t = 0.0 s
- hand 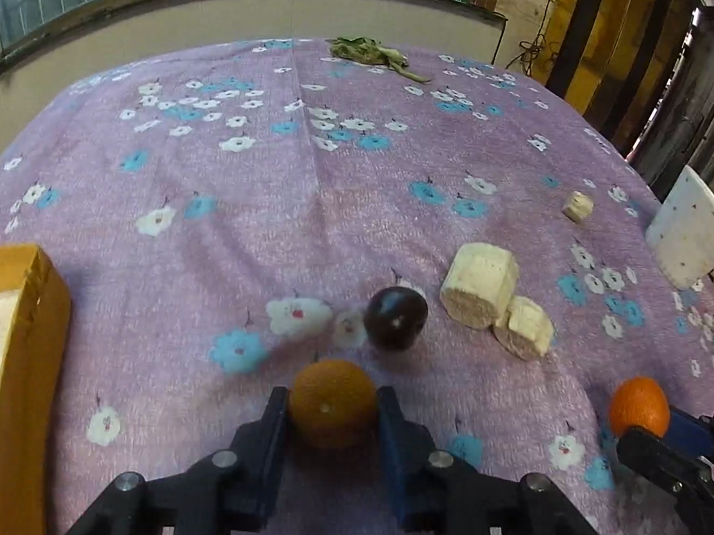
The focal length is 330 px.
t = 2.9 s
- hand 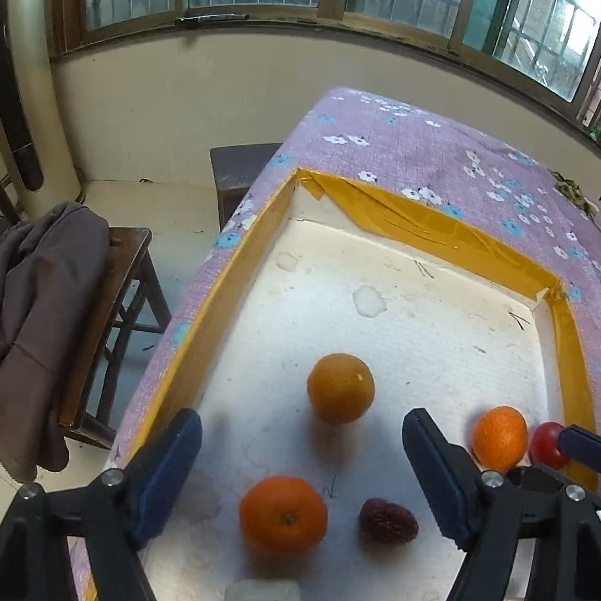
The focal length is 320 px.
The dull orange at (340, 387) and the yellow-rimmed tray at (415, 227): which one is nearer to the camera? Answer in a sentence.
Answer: Depth-wise, of the dull orange at (340, 387) and the yellow-rimmed tray at (415, 227), the nearer is the dull orange.
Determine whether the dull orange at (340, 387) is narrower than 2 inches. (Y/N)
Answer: Y
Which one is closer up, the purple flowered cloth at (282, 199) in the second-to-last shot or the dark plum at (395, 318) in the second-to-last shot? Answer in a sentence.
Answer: Comparing the purple flowered cloth at (282, 199) in the second-to-last shot and the dark plum at (395, 318) in the second-to-last shot, the smaller distance from the camera belongs to the dark plum.
